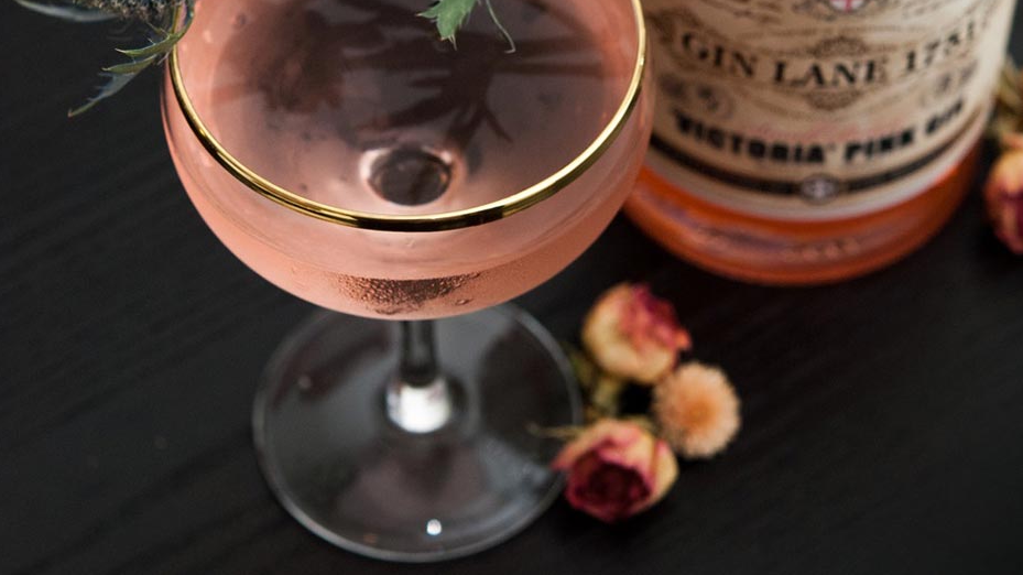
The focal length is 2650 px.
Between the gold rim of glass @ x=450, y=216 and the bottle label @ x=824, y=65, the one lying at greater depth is the bottle label.
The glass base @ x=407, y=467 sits 625 millimeters from the camera.
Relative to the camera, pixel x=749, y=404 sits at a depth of 625 millimeters.
